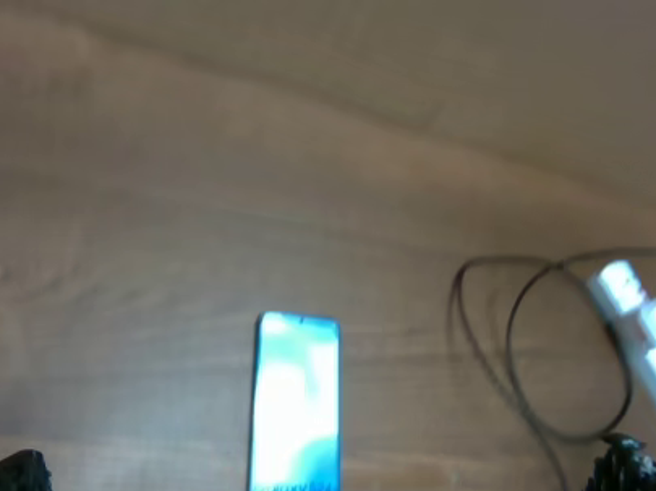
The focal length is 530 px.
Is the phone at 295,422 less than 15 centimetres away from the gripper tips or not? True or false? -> false
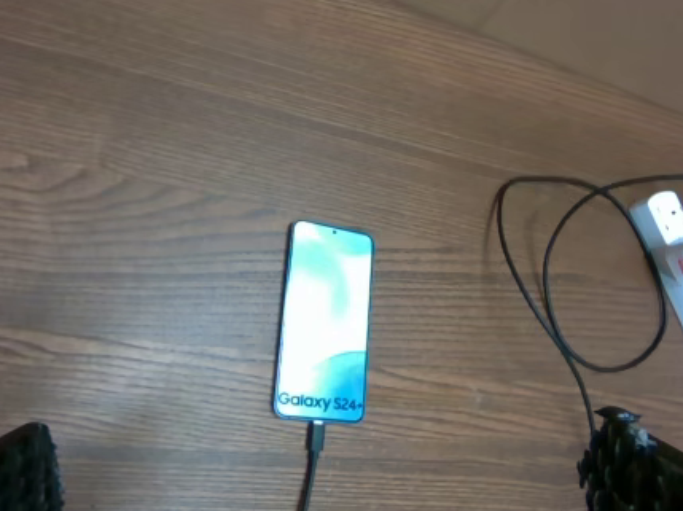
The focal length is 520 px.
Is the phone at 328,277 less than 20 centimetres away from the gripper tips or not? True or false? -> false
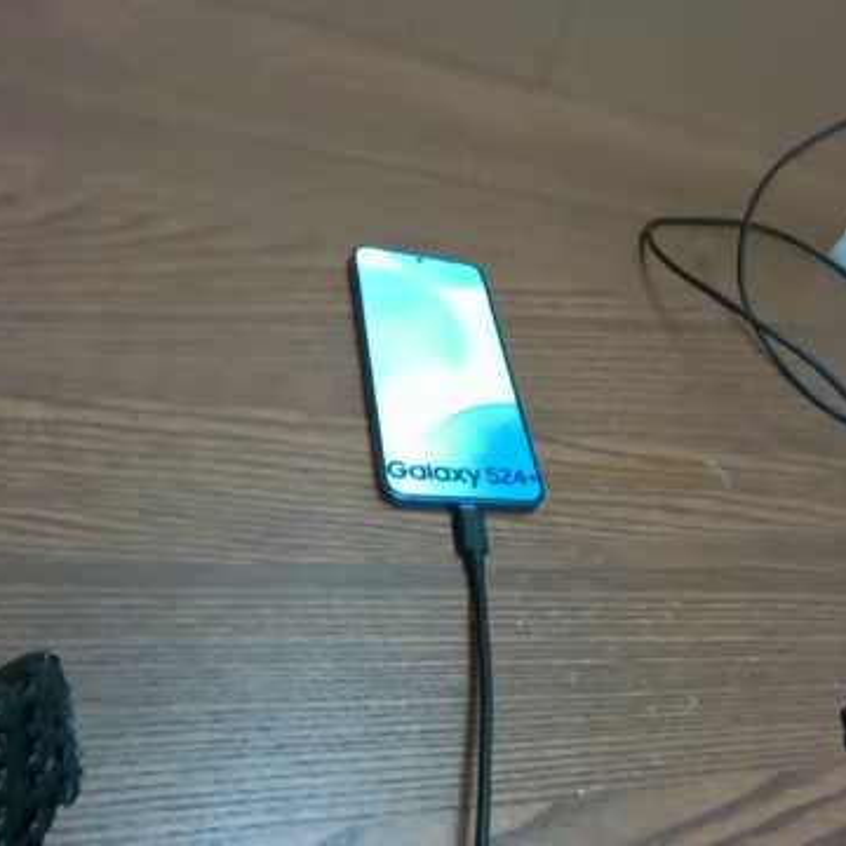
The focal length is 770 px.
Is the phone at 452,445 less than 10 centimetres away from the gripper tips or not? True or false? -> false
